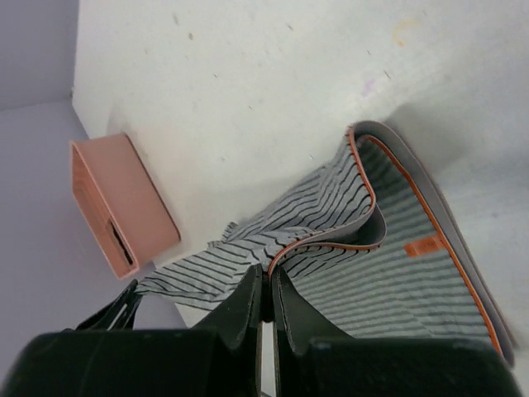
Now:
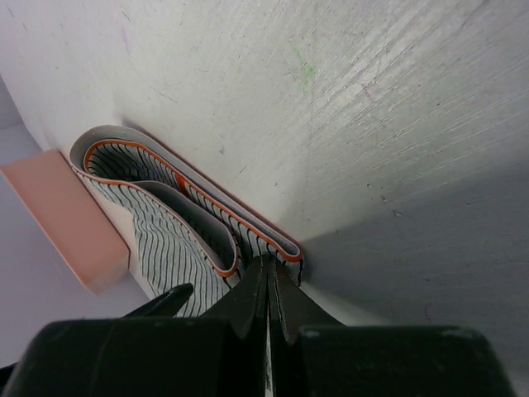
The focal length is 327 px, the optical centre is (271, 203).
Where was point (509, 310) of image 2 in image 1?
out of view
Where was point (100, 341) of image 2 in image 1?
on the gripper
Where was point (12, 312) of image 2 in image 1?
[38, 281]
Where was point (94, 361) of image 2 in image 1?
on the gripper
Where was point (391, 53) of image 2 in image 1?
out of view
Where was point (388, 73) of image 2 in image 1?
out of view
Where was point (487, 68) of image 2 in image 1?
out of view
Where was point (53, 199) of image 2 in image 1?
[119, 179]
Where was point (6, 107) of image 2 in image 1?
[59, 80]
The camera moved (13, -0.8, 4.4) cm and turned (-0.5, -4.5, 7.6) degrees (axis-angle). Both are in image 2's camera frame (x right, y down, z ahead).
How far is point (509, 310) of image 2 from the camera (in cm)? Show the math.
In image 1: out of view, so can't triangulate
Estimated depth ≈ 7.8 cm
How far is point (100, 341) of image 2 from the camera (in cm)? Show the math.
In image 1: it moves with the camera, so can't triangulate
Estimated depth ≈ 3.4 cm
